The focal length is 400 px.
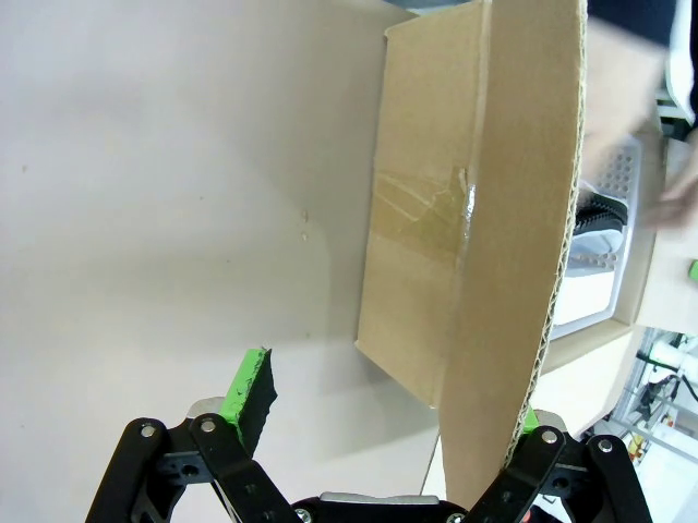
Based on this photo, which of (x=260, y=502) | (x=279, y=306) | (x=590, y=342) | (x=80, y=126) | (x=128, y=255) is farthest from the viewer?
(x=590, y=342)

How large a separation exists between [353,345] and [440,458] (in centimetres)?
23.4

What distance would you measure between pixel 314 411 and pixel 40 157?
0.934 ft

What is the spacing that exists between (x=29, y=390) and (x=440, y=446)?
422mm

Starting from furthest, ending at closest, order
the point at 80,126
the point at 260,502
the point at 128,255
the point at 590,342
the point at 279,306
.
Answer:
1. the point at 590,342
2. the point at 279,306
3. the point at 128,255
4. the point at 80,126
5. the point at 260,502

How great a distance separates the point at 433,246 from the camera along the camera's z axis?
22.9cm

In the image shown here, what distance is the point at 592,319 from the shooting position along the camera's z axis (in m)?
0.39

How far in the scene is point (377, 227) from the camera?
0.946 ft

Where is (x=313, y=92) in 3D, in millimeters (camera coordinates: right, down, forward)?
(-25, -120, 253)

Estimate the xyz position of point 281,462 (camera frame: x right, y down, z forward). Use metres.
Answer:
(-0.061, 0.175, 0.322)

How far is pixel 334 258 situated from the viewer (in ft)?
0.97

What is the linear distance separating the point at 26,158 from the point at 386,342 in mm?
273

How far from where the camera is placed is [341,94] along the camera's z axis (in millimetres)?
263

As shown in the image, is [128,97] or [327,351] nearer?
[128,97]

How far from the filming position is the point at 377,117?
281 mm

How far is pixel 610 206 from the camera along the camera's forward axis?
12.08 inches

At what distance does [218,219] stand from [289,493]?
0.27m

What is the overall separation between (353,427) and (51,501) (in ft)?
0.96

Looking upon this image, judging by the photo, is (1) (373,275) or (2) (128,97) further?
(1) (373,275)

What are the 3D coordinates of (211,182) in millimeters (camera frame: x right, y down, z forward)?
(-88, -54, 236)

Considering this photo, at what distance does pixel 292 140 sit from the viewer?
0.837ft

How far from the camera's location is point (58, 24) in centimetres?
15.8

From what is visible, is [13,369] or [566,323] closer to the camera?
[13,369]
